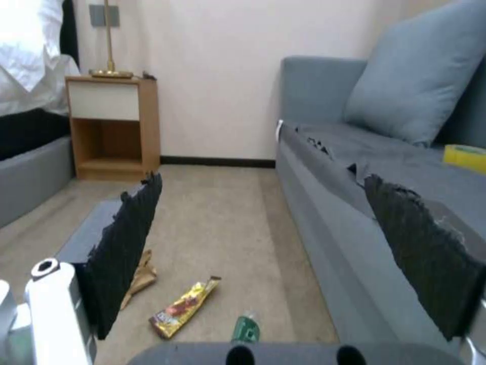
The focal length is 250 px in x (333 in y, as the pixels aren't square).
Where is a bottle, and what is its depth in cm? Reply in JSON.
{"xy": [246, 328], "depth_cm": 56.5}
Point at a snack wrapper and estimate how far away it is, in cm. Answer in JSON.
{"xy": [184, 307], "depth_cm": 68.0}
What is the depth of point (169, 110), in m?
1.704
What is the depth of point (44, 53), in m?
1.078
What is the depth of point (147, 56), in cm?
163.4
